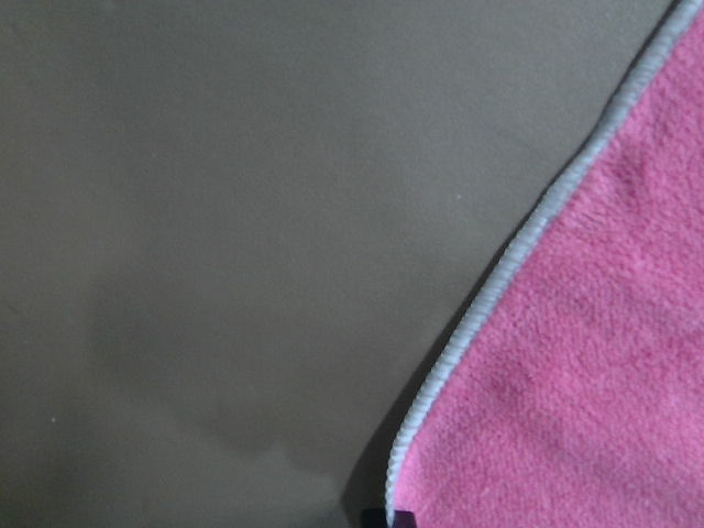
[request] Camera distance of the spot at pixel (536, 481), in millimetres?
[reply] 155 millimetres.
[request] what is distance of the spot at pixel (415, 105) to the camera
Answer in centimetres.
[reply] 14.4 centimetres.
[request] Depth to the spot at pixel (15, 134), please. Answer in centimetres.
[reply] 14.7 centimetres.
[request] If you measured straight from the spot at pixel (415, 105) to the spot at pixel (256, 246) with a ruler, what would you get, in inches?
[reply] 2.4 inches.
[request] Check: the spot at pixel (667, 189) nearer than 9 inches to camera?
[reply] Yes.
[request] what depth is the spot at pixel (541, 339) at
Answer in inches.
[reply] 5.9 inches.
